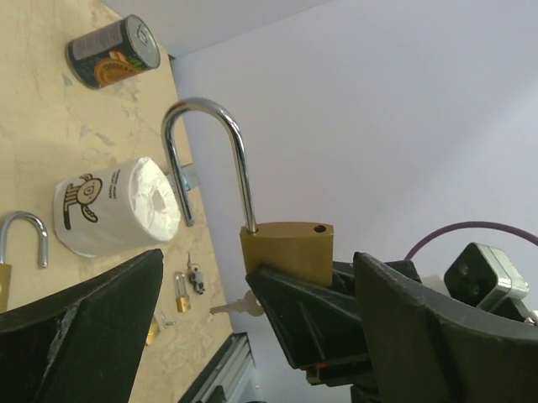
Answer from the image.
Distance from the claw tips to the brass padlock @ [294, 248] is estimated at 5 cm.
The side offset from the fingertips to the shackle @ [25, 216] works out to 26 cm to the left.
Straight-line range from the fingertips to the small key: 11 cm.
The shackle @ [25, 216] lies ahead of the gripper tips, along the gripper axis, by 15 cm.
